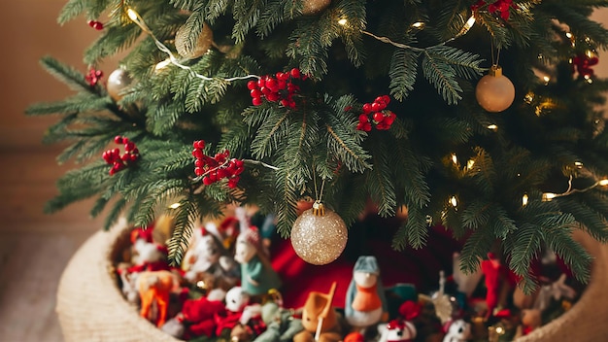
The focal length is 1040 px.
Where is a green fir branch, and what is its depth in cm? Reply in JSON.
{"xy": [441, 77], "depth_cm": 111.9}
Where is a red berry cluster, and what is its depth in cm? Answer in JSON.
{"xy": [276, 88], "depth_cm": 113.1}
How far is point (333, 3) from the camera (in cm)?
116.4
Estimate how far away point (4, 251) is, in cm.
184.7
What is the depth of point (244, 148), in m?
1.216
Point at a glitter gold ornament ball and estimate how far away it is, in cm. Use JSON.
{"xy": [319, 235], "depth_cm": 115.8}
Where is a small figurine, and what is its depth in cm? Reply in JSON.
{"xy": [365, 295], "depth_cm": 135.7}
